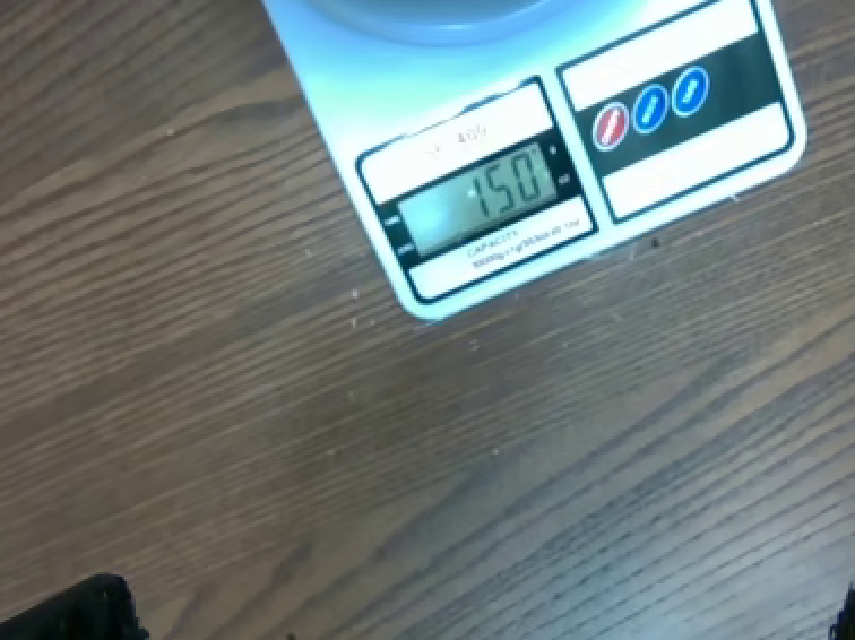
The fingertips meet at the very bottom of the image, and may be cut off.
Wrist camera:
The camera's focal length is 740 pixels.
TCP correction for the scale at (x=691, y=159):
Right: 0.066m and up: 0.023m
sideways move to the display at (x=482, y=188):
Left: 0.006m
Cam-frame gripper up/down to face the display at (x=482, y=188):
Up
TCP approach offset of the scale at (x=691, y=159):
0.187m
